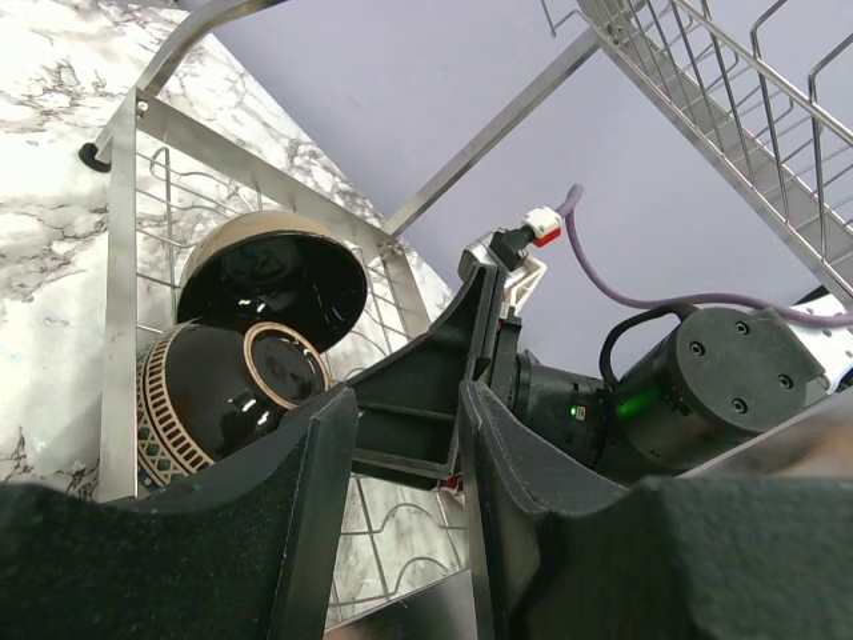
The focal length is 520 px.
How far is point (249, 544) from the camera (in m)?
0.063
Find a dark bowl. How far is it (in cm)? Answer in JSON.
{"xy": [217, 380], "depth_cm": 23.1}
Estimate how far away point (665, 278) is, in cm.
82.1
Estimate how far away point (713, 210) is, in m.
0.763
